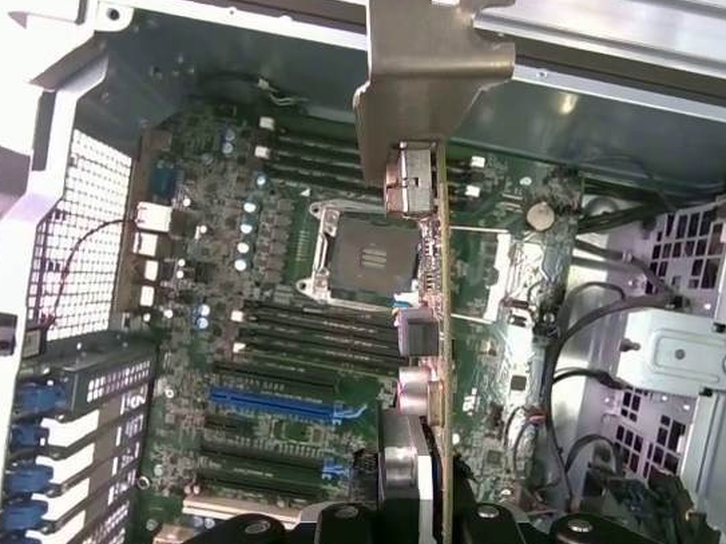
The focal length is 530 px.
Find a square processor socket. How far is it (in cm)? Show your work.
Location: (373, 257)
Edge pixels: (367, 291), (378, 225)
Size in pixels = sqrt((378 - 367)^2 + (291 - 225)^2) = 67 px
Actual size: about 4.8 cm
Depth = focal length * actual size / size in pixels = 530 * 4.8 / 67 = 38.0 cm
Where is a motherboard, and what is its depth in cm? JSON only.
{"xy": [272, 274], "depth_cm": 37.7}
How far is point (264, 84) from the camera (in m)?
0.326
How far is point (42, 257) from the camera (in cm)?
25.1
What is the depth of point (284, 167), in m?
0.371
